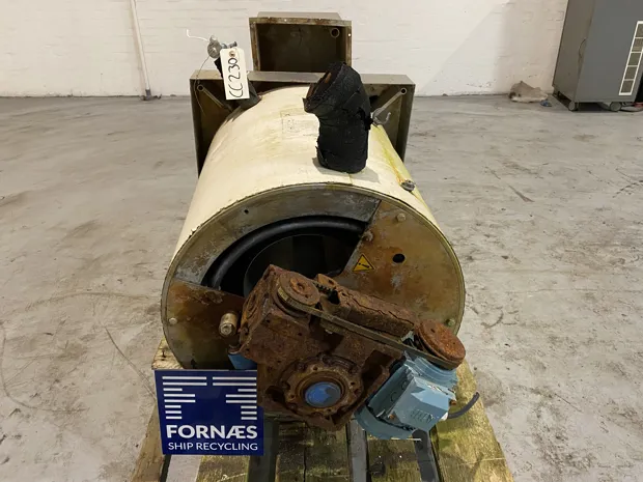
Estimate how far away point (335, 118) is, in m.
0.796
